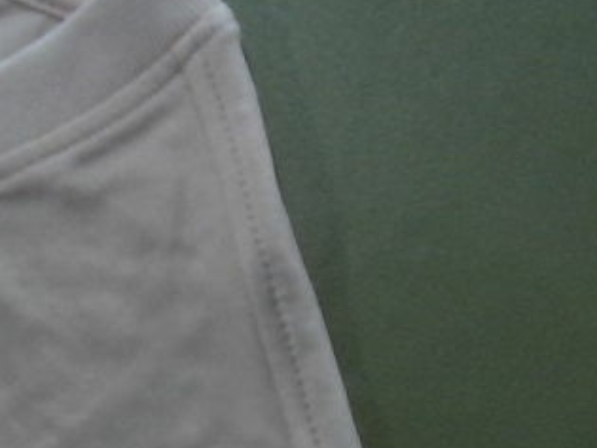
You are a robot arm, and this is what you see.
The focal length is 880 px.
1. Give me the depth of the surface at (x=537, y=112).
Somewhere near 6.4in.
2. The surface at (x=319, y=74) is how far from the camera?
That's 6.4in.
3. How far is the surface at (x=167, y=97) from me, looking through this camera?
Looks like 6.3in.
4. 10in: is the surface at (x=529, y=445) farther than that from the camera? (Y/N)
N.
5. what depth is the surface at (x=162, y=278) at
Roughly 6.1in.
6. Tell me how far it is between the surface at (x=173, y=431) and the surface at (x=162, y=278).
The distance is about 1.1in.
